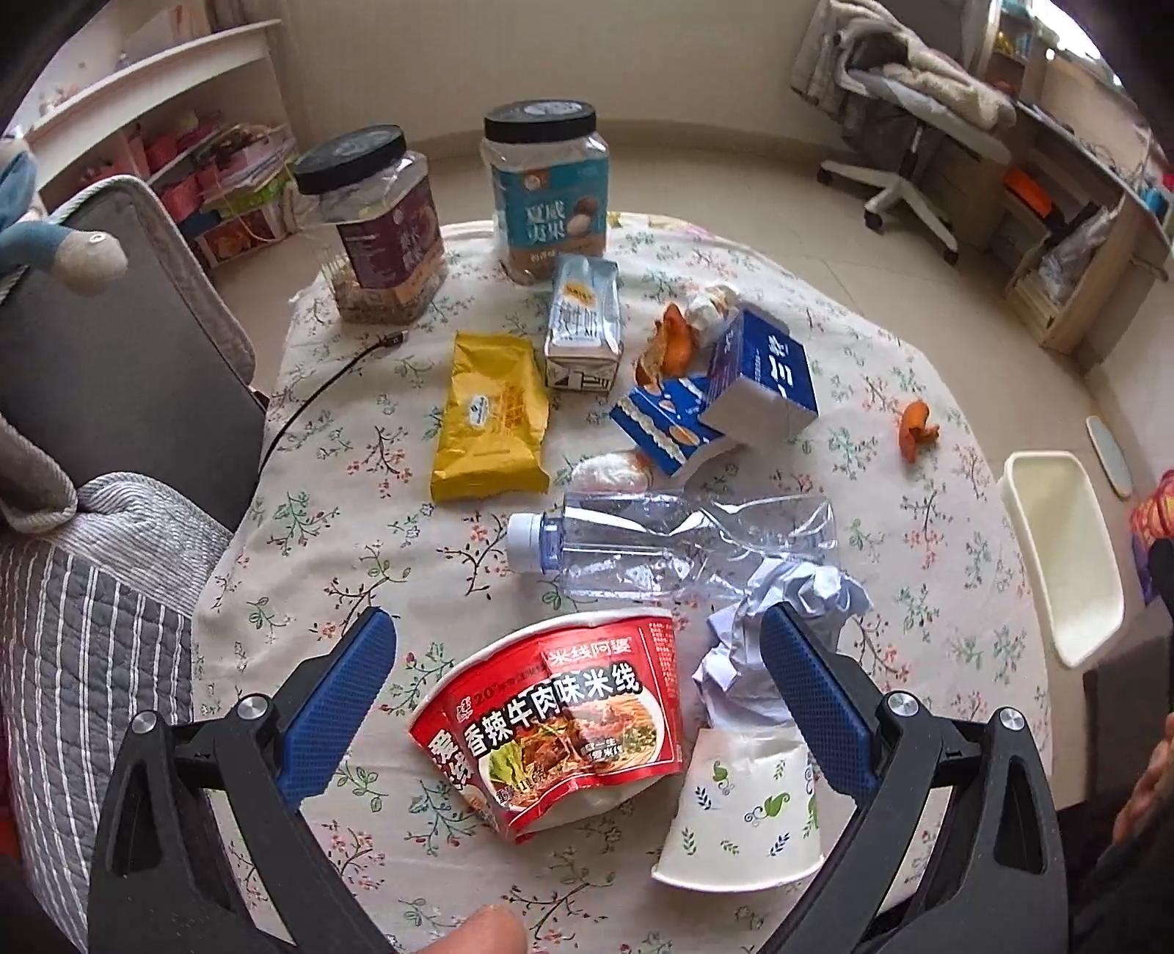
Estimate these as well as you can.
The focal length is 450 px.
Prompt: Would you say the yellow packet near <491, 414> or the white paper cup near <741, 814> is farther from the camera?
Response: The yellow packet

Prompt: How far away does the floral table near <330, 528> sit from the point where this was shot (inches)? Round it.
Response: 11 inches

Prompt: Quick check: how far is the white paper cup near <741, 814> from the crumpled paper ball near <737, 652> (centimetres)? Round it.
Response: 8 centimetres

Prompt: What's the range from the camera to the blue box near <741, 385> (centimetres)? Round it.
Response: 24 centimetres

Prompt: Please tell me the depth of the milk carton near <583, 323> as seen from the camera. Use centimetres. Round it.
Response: 32 centimetres

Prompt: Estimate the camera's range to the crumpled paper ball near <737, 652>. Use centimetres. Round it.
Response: 18 centimetres

